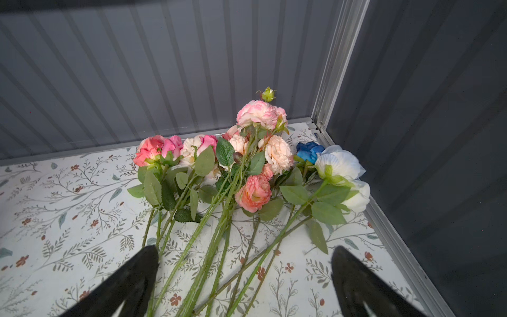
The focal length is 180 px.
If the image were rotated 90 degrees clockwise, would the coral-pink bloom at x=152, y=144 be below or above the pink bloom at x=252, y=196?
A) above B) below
A
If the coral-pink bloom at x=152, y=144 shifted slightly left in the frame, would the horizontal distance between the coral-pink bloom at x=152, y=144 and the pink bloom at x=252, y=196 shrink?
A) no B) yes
A
